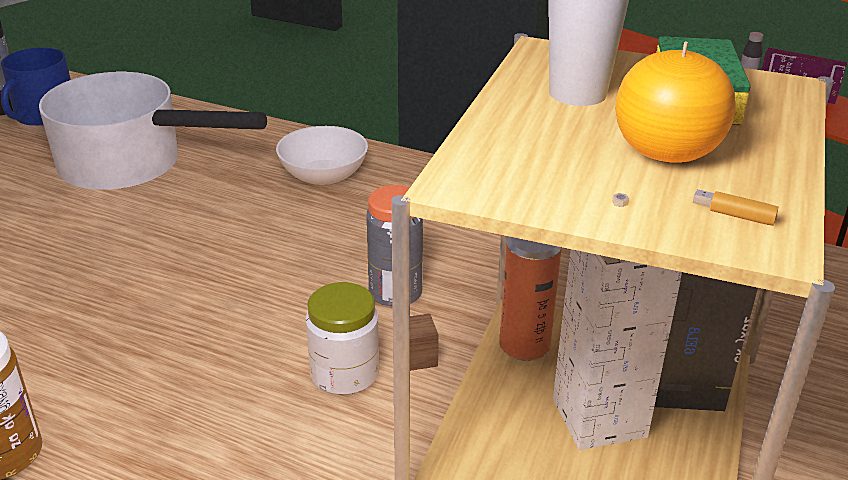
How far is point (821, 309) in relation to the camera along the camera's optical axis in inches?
21.57

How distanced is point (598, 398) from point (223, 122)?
611mm

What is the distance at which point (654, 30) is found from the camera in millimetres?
4111

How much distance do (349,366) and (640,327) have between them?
0.28 meters

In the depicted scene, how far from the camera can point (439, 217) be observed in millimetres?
616

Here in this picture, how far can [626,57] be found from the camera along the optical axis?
82.2 cm

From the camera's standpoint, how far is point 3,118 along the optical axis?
4.598 feet

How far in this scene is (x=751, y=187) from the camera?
63.8cm

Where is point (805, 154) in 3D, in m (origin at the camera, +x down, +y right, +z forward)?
(-0.063, 0.279, 0.678)

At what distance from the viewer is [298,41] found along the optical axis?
156.16 inches

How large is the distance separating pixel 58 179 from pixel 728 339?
2.930 ft

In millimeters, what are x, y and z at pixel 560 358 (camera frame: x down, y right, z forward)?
(110, 127, 861)

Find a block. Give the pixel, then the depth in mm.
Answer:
(423, 342), 929 mm

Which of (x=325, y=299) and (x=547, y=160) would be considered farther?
(x=325, y=299)

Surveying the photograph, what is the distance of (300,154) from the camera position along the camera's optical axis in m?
1.29

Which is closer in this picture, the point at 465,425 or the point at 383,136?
the point at 465,425

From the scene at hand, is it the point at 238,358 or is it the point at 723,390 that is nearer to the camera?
the point at 723,390

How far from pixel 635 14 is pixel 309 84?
1.63 meters

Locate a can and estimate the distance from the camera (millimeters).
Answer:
(528, 298), 894 millimeters
